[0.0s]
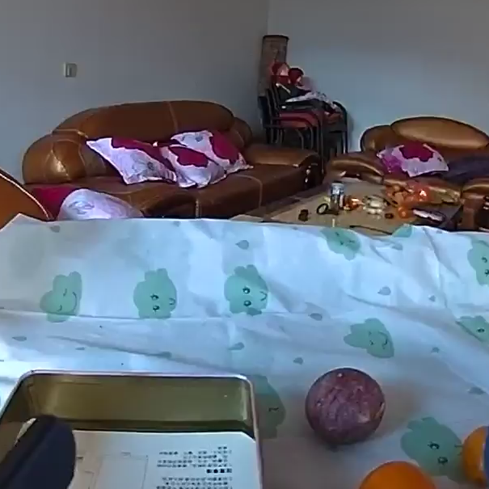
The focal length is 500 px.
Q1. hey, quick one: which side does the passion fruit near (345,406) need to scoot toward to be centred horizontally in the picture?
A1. Left.

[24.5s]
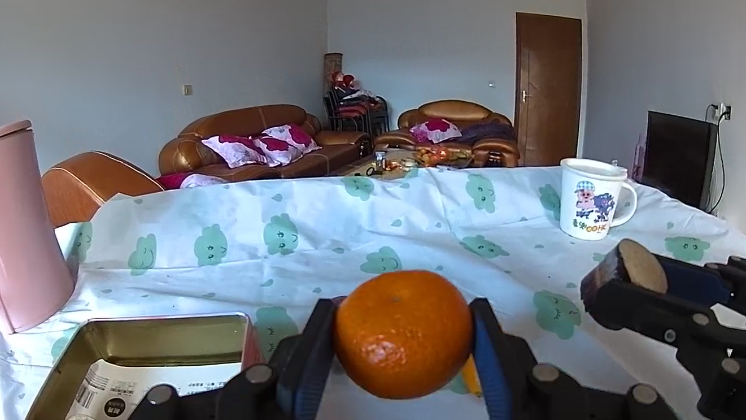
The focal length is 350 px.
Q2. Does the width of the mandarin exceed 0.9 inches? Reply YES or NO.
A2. YES.

